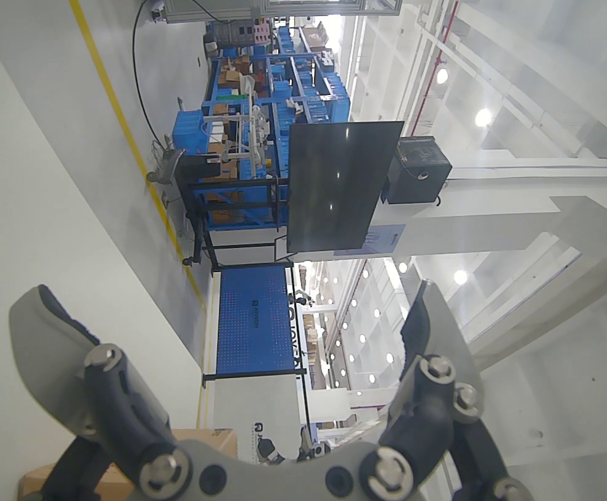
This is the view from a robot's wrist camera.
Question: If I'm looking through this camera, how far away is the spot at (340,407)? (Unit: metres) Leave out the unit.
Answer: 5.09

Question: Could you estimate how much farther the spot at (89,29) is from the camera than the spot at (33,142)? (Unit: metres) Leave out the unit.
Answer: 1.14

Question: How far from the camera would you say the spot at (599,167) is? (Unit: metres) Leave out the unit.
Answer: 3.80

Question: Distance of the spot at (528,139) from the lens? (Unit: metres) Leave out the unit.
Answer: 4.14

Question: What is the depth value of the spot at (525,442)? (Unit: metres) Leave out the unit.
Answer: 4.23

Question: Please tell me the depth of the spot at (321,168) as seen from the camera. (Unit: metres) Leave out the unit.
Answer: 2.36

